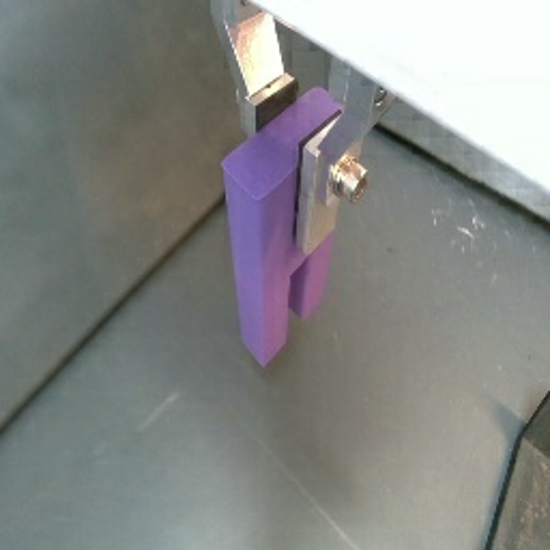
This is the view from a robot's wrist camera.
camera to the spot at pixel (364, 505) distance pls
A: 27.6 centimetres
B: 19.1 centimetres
B: 19.1 centimetres
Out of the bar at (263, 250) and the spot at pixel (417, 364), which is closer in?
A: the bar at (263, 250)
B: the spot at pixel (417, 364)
A: the bar at (263, 250)
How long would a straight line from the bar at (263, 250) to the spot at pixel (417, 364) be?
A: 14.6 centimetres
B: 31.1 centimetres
A: 14.6 centimetres
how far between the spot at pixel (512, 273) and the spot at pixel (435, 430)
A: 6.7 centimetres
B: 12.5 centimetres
B: 12.5 centimetres
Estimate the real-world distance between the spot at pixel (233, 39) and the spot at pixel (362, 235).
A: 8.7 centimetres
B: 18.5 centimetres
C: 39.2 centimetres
B: 18.5 centimetres
